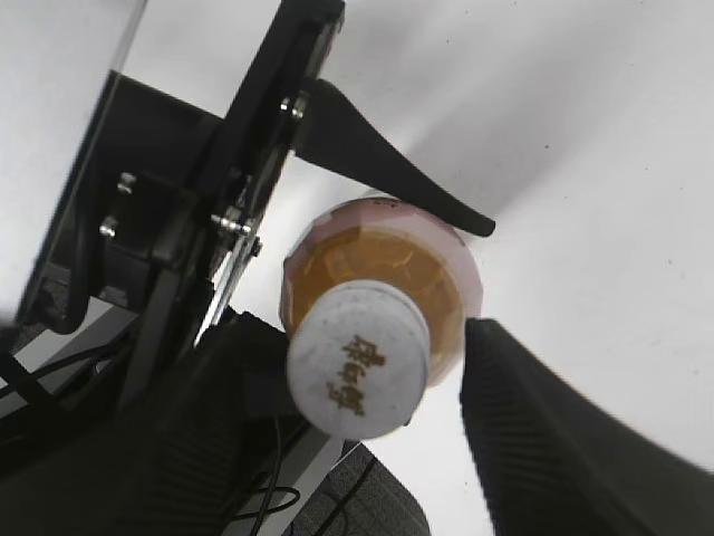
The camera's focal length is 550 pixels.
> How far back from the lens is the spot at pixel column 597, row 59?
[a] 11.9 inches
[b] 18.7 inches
[a] 11.9 inches
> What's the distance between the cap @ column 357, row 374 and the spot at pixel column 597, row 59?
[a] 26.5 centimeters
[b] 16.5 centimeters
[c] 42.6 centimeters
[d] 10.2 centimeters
[a] 26.5 centimeters
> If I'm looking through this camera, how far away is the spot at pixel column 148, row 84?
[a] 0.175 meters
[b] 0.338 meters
[b] 0.338 meters
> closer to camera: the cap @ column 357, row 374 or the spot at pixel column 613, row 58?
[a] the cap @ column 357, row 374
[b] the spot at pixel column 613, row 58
[a] the cap @ column 357, row 374
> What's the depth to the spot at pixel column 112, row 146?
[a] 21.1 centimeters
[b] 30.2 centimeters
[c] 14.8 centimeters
[c] 14.8 centimeters
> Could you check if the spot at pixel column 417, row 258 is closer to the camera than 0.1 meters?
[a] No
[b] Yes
[a] No
